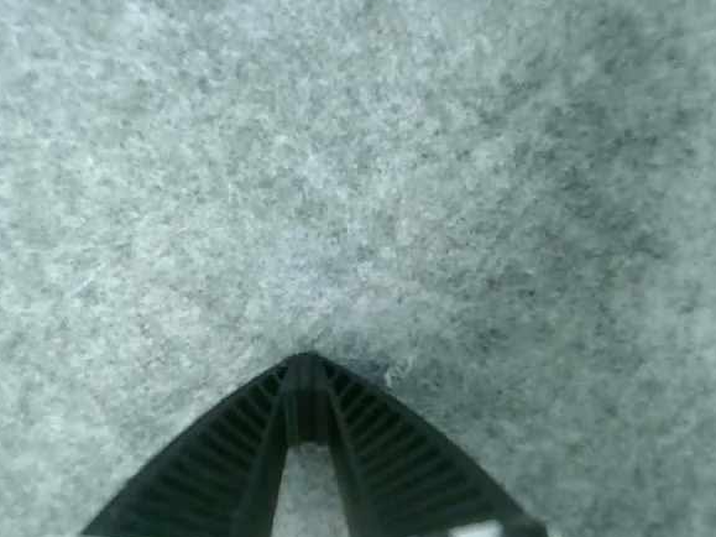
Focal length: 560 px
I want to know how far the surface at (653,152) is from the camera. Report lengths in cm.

13.9 cm

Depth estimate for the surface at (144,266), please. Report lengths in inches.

5.2 in

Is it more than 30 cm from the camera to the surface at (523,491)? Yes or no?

no

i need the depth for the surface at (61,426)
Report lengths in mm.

138 mm

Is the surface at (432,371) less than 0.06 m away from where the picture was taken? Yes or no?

no

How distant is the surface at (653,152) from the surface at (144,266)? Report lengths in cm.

12.6 cm

